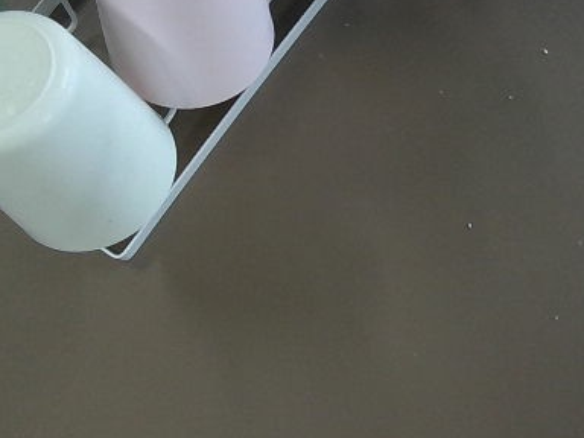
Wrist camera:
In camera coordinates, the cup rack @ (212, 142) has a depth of 39.0 cm.
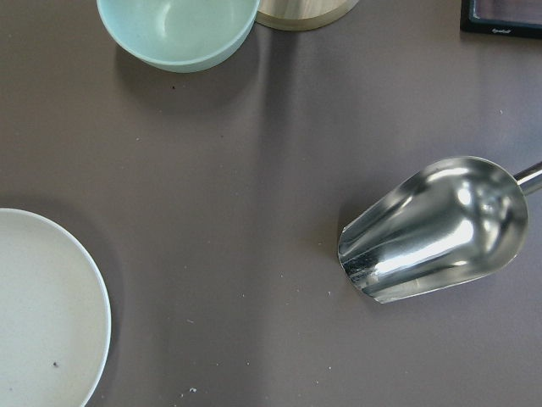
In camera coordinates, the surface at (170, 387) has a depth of 33.9 cm.
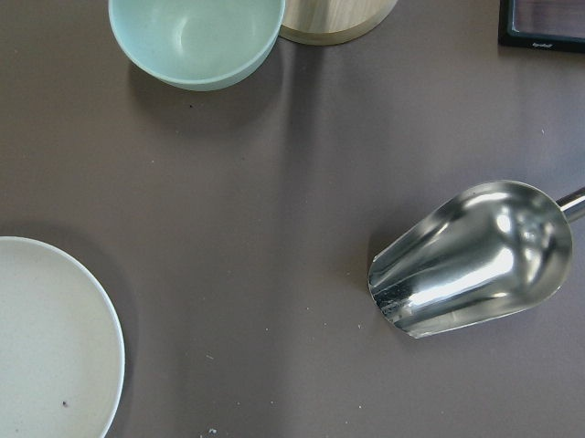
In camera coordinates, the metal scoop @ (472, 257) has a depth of 32.4 cm.
